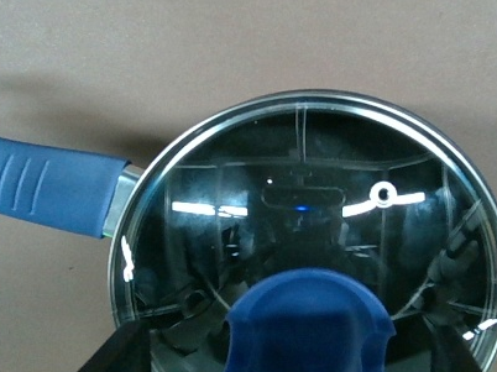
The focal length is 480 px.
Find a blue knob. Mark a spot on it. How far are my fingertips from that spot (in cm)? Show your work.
Where the fingertips would meet: pixel (291, 352), depth: about 16.4 cm
Blue knob: pixel (308, 354), depth: about 16.0 cm
Ahead = object depth - fingertip depth = 16.0 - 16.4 = -0.4 cm
Right of the fingertips: about 0.6 cm
Down from the fingertips: about -0.1 cm
Straight-line distance = sqrt(ahead^2 + right^2 + down^2) = sqrt((-0.4)^2 + 0.6^2 + (-0.1)^2) = 0.7 cm
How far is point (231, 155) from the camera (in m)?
0.194
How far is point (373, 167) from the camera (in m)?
0.196
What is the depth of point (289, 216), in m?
0.200
